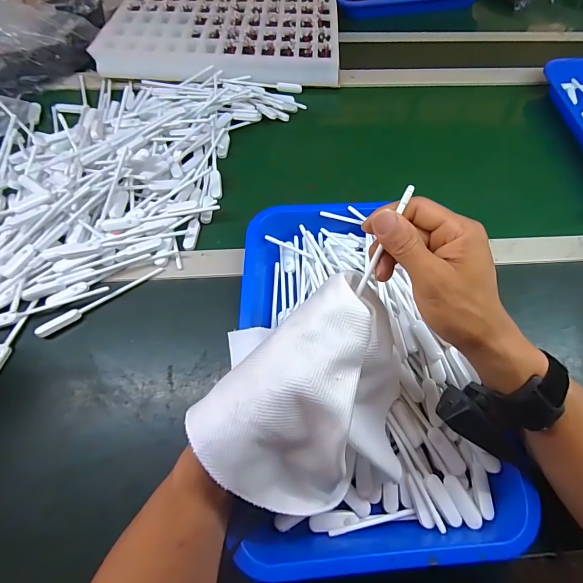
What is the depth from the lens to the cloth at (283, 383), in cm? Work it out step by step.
Edge pixels: (331, 277), (331, 510)
Real size parallel to the image plane ≈ 18.5 cm
Size in the image = 510 - 277 = 233 px
Focal length ≈ 360 px
Distance from the camera = focal length * real size / size in the image = 360 * 18.5 / 233 = 28.6 cm
